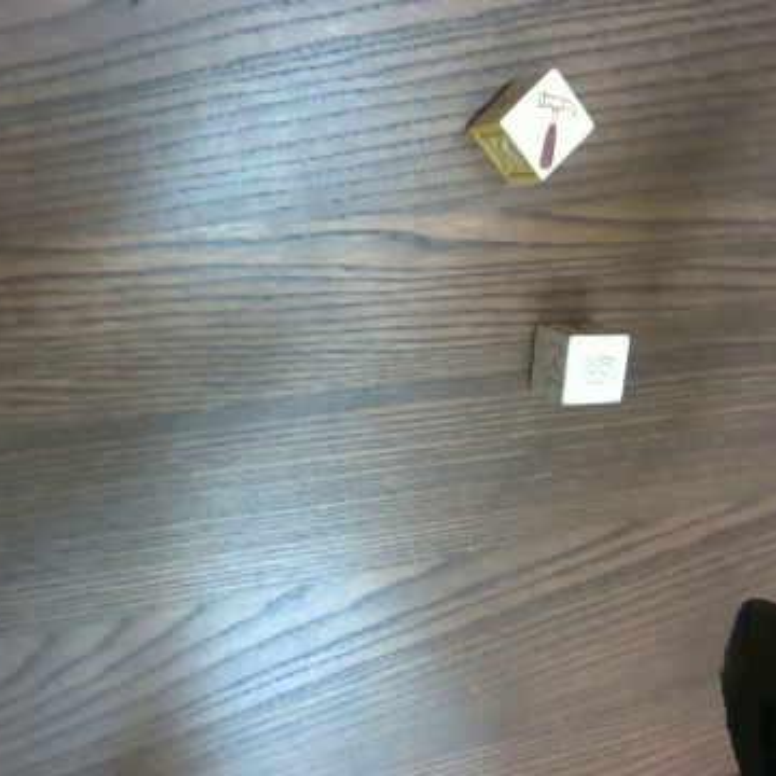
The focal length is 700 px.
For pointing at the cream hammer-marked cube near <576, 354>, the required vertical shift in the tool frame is down.
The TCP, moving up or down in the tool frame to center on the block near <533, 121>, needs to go 5 cm up.
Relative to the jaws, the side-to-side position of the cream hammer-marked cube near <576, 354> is 10 cm to the right.
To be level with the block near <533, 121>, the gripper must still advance 21 cm.
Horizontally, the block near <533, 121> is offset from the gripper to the right.
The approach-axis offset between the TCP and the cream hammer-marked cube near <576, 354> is 20 cm.
